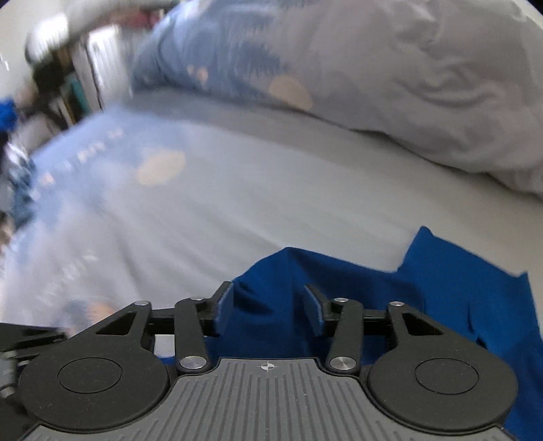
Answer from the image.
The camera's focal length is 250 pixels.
From the lens, the spot at pixel (364, 103) is about 310 mm away.
Of the spot at pixel (407, 190) and the spot at pixel (307, 48), the camera is closer to the spot at pixel (407, 190).
distance from the spot at pixel (250, 147) to the spot at pixel (239, 127) is roughly 71 mm
The segment joining the spot at pixel (109, 380) and the spot at pixel (307, 48) has a length of 416 mm.
A string stretched from the spot at pixel (407, 190) to the spot at pixel (128, 70) would measure 1145 mm.
The scene depth at the spot at pixel (109, 380) is 45 mm.
Measured from the camera, the spot at pixel (128, 70) is 833 mm away.
By my estimate, the spot at pixel (239, 127) is 389 mm from the camera.
